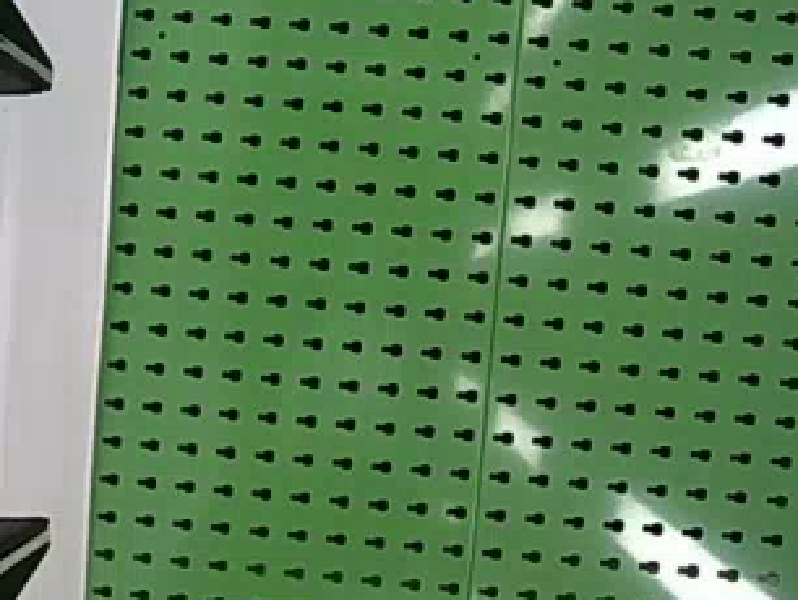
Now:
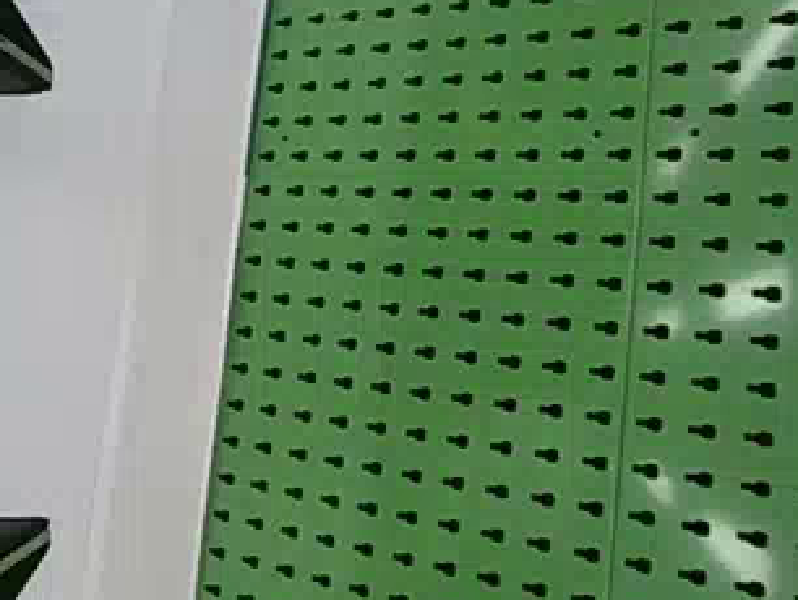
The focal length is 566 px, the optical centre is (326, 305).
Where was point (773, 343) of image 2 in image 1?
[604, 247]
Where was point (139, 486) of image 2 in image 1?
[28, 417]
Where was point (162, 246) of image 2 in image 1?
[34, 150]
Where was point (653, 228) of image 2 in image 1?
[518, 147]
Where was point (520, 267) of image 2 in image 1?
[405, 181]
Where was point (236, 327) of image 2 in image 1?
[115, 243]
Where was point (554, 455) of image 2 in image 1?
[433, 352]
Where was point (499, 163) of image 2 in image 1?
[386, 77]
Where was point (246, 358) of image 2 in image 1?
[128, 277]
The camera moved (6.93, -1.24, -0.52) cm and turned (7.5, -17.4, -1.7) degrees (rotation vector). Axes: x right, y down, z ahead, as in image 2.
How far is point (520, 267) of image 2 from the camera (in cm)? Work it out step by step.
Match in image 1: (405, 181)
Lens distortion: small
Corrected for the turn = (405, 181) rotated by (-7.5, 17.4, 1.7) degrees = (593, 255)
Parallax in x = 593 - 520 = 73 px
Pixels from centre = 593 - 326 = 267 px
Depth = (focal length × move right - pixels from centre × move ahead) / parallax = (566 × 6.93 - 267 × (-0.52)) / 73 = (3922.38 - (-138.84)) / 73 = 4061.22 / 73 = 55.6 cm
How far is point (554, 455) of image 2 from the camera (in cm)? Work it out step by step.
Match in image 1: (433, 352)
Lens distortion: small
Corrected for the turn = (433, 352) rotated by (-7.5, 17.4, 1.7) degrees = (630, 445)
Parallax in x = 630 - 554 = 76 px
Pixels from centre = 630 - 326 = 304 px
Depth = (focal length × move right - pixels from centre × move ahead) / parallax = (566 × 6.93 - 304 × (-0.52)) / 76 = (3922.38 - (-158.08)) / 76 = 4080.46 / 76 = 53.7 cm
